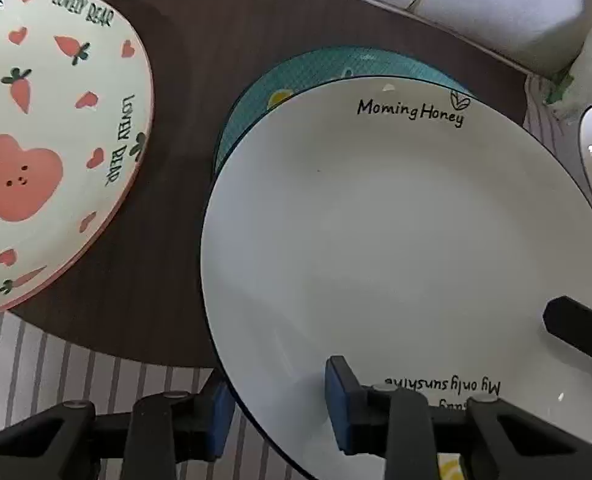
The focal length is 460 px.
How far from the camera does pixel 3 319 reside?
179 mm

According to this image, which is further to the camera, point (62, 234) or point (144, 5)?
point (144, 5)

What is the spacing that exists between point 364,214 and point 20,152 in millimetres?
169

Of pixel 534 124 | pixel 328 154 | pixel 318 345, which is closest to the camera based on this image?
pixel 318 345

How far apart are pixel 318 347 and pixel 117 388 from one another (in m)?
0.10

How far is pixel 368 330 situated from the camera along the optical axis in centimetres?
16.5

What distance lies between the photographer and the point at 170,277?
0.681ft

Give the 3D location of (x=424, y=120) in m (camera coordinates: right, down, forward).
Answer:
(0.056, -0.053, 0.191)

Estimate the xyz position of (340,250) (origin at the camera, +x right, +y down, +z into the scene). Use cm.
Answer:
(1.7, 0.4, 17.1)

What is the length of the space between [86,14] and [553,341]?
281 millimetres

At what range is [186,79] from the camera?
24.0cm

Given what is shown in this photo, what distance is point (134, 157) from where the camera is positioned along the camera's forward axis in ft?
0.61

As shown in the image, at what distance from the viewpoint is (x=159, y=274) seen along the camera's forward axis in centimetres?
20.7

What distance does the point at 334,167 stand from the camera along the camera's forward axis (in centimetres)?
17.8

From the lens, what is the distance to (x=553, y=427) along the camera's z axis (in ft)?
0.25

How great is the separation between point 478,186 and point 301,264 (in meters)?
0.09

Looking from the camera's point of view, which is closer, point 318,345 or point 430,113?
point 318,345

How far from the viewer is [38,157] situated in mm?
199

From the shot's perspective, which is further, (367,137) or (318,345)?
(367,137)

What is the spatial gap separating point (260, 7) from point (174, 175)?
136 millimetres

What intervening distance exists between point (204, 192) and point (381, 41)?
16.9 cm

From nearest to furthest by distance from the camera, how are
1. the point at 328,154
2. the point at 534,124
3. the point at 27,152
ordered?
the point at 328,154 < the point at 27,152 < the point at 534,124

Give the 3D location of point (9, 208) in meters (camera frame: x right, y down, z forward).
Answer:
(-0.136, -0.017, 0.188)
